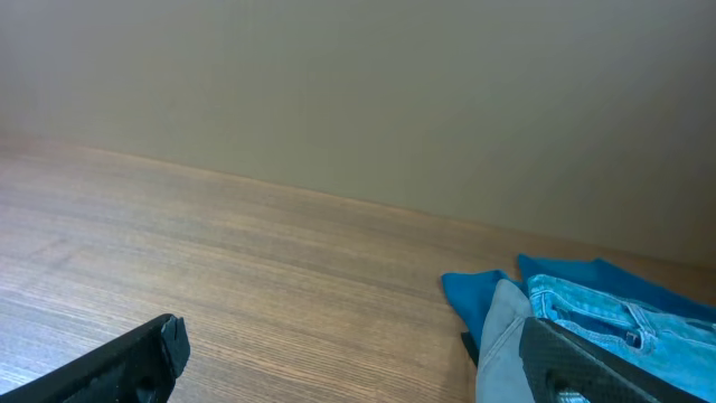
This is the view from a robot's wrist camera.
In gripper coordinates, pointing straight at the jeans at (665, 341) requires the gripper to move down.
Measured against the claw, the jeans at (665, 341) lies right.
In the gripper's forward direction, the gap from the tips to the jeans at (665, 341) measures 0.186 m.
